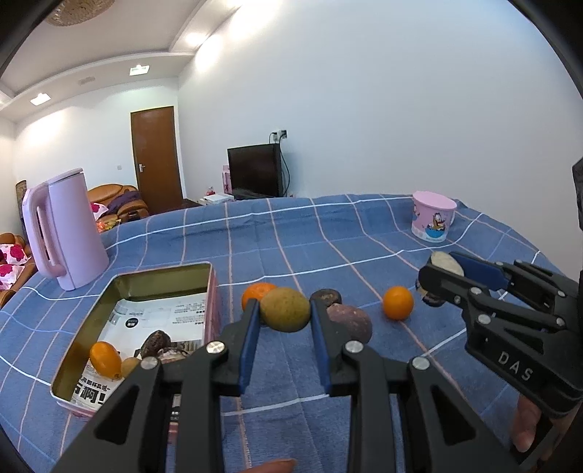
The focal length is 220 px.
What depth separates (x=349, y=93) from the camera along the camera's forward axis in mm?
1058

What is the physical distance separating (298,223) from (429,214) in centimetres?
26.2

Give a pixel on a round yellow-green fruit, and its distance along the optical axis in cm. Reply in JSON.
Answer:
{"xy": [285, 309], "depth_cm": 10.7}

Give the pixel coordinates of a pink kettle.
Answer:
[63,229]

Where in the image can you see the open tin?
(207, 288)

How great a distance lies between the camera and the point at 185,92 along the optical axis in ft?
9.350

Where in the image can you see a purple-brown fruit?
(350, 321)

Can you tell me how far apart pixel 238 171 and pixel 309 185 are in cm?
77.1

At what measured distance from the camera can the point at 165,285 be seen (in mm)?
259

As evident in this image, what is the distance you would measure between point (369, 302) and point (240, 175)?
1.949m

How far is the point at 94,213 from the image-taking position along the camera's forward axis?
2280 mm

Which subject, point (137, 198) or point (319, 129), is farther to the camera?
point (137, 198)

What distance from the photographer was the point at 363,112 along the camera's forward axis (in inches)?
41.32

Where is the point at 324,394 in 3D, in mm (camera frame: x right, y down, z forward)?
(30, 115, 147)

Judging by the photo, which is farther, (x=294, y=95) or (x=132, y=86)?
(x=132, y=86)

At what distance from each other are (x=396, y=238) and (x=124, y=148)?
14.249ft

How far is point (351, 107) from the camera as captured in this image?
1092mm

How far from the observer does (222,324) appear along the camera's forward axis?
0.224 meters

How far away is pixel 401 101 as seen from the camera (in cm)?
85.3

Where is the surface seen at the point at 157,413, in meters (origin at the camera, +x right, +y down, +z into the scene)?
(-0.040, 0.051, 0.046)

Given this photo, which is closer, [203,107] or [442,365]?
[442,365]
